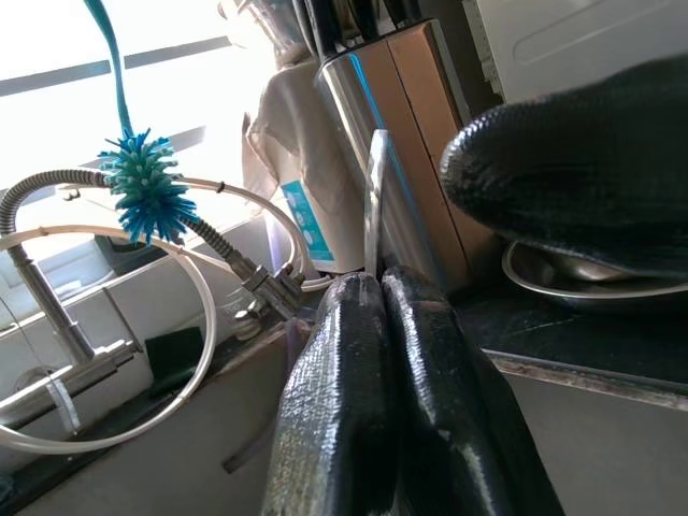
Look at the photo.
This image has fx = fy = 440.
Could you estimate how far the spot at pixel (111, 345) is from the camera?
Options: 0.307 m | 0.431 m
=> 0.431 m
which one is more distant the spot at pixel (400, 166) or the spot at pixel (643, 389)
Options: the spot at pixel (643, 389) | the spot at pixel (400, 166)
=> the spot at pixel (400, 166)
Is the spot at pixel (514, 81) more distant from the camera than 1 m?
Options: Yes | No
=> No
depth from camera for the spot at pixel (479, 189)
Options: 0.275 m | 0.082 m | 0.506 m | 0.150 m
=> 0.082 m
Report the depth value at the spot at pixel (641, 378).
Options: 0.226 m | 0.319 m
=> 0.226 m
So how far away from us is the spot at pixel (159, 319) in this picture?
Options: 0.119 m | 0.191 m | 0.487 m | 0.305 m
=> 0.487 m
